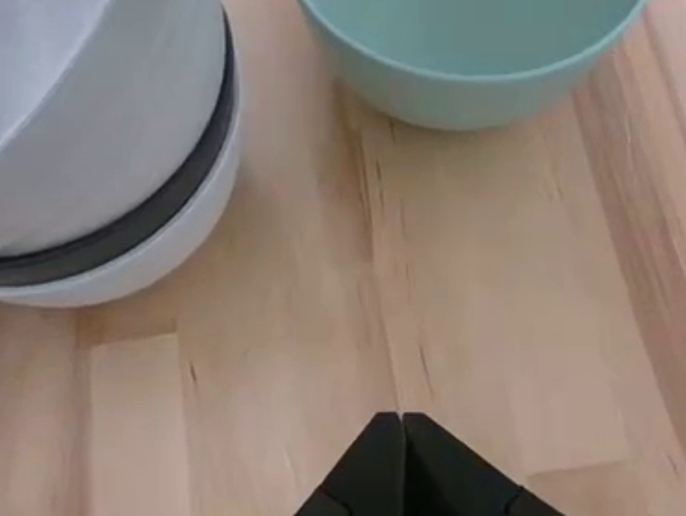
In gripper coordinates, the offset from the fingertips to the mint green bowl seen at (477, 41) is 5.0 cm right, 8.6 cm up and 22.8 cm forward.
